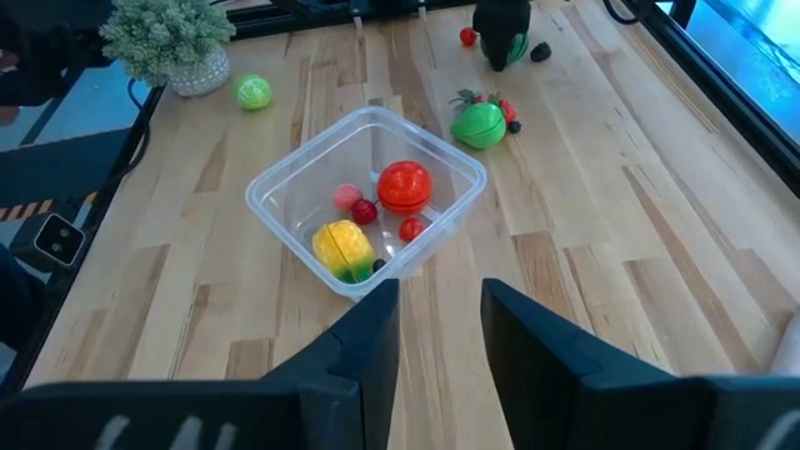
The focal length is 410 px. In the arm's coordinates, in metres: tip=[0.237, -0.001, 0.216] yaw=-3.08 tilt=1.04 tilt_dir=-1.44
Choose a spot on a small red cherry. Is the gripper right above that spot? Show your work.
Small red cherry: pixel (363, 210)
Going straight down, the gripper lands: below the image
Offset right in the image ≈ -0.076 m
Offset up in the image ≈ 0.211 m
Image right, in the arm's axes = (cos(yaw), sin(yaw)) = (cos(-3.08), sin(-3.08)) = (-0.998, -0.062)
Image up, in the arm's axes = (-sin(yaw), cos(yaw)) = (0.062, -0.998)
Move = offset right × image right + offset up × image up = -0.076 × (-0.998, -0.062) + 0.211 × (0.062, -0.998) = (0.089, -0.206) m
New position = tip + move = (0.237, -0.001) + (0.089, -0.206) = (0.326, -0.207) m
Length of the move = √(0.089² + (-0.206)²) = 0.224 m
Lined up (within 0.02 m)? 0.224 ≥ 0.02, so no
